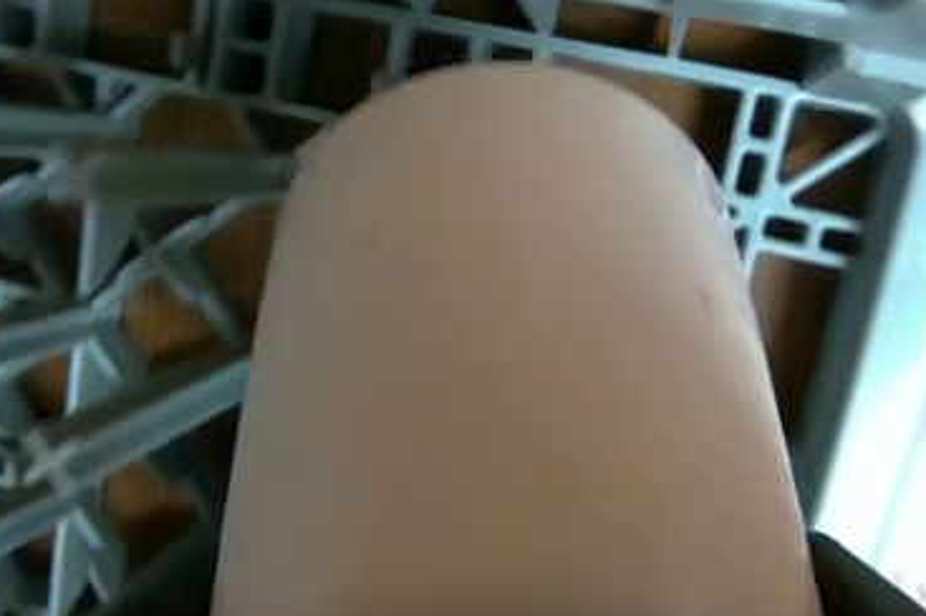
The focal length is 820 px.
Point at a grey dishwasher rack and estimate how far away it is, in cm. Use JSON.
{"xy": [912, 8], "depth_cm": 11.3}
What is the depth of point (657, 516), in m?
0.070
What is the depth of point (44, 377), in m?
0.238
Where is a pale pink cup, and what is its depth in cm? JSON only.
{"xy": [510, 385], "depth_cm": 7.5}
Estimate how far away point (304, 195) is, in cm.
10.3
